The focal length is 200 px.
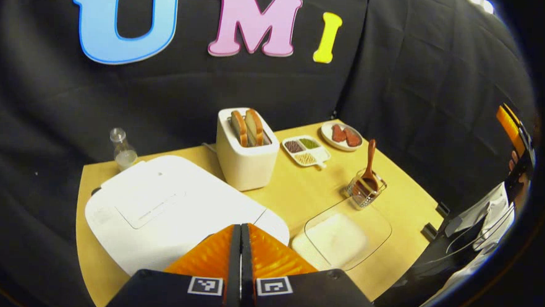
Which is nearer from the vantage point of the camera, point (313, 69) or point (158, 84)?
point (158, 84)

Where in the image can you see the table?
[291, 193]

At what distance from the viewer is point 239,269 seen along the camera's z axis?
0.081 metres

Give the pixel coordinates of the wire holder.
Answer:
[365,190]

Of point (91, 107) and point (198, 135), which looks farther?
point (198, 135)

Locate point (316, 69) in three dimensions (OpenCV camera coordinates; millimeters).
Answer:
(218, -433, 834)

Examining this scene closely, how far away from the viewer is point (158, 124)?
0.566m

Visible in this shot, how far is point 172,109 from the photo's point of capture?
562 millimetres

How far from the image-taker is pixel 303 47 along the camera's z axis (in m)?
0.698

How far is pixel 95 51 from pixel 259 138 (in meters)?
0.526

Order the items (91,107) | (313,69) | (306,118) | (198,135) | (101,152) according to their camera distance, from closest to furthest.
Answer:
(91,107) < (101,152) < (198,135) < (313,69) < (306,118)

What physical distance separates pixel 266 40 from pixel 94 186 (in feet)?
2.605

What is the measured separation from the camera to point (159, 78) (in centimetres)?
46.5

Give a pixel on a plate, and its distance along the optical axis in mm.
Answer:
(342, 135), 907 mm

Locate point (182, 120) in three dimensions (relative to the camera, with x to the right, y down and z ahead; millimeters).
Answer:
(-305, -126, 616)

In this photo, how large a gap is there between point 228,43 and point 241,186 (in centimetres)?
49.9

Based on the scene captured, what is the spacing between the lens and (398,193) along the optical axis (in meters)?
0.678

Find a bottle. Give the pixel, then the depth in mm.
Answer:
(122, 148), 366 mm

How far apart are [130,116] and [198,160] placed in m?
0.284

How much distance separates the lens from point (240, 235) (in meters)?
0.120

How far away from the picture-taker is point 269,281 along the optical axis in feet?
0.225
